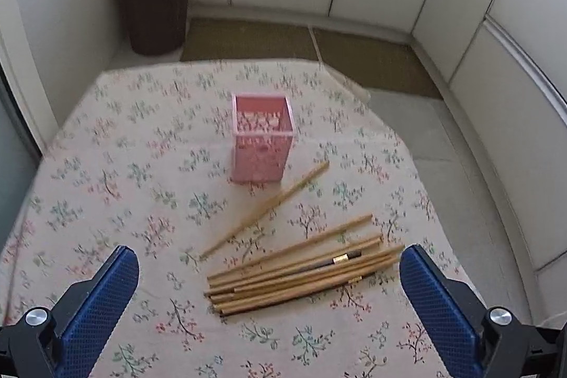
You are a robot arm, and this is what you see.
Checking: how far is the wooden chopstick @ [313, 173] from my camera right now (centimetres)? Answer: From where the picture was taken, the wooden chopstick @ [313, 173] is about 48.0 cm away.
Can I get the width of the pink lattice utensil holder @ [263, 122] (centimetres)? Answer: The estimated width of the pink lattice utensil holder @ [263, 122] is 7.2 cm.
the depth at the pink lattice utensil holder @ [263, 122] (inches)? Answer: The estimated depth of the pink lattice utensil holder @ [263, 122] from the camera is 17.6 in.
